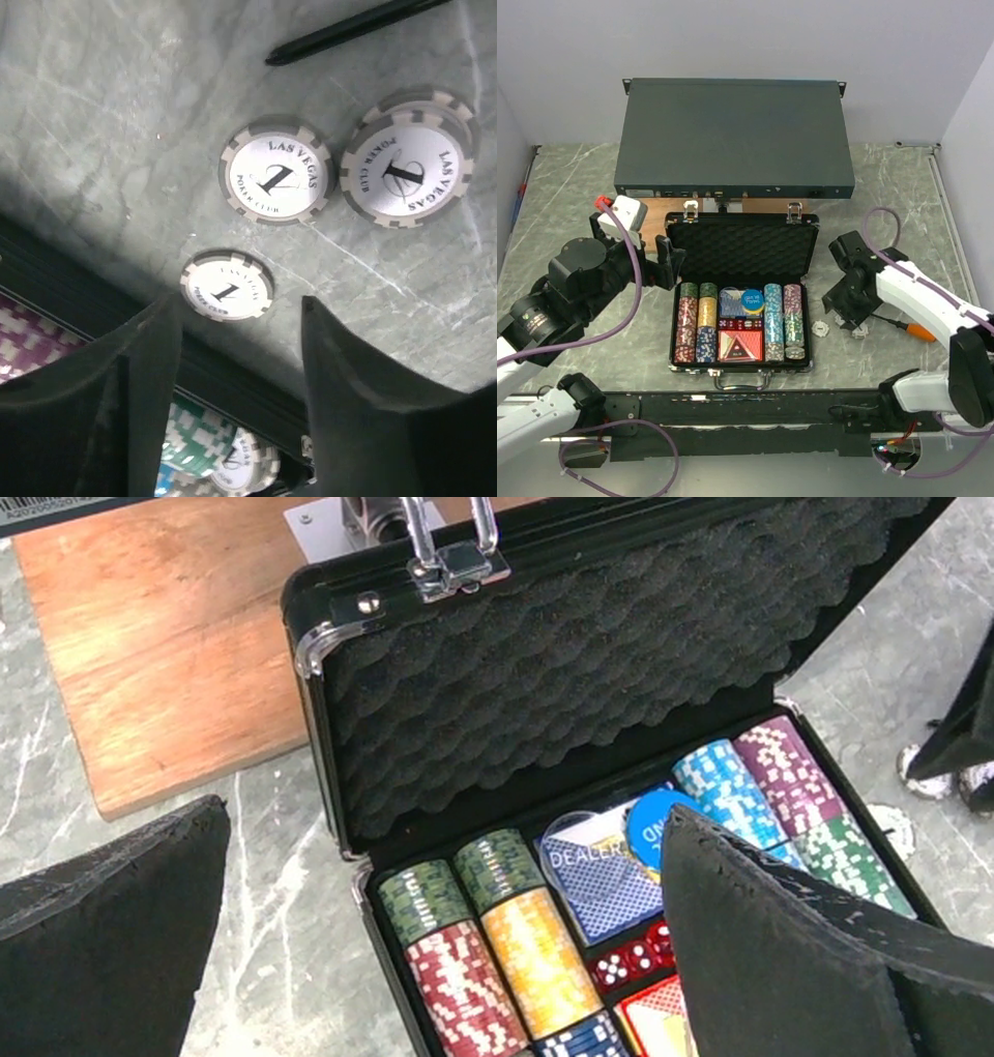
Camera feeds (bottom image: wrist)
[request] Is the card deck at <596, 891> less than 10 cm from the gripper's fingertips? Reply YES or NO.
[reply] NO.
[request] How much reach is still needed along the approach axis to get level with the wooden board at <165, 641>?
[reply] I'd say 24.9 cm.
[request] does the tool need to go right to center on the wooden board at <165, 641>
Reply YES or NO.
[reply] NO.
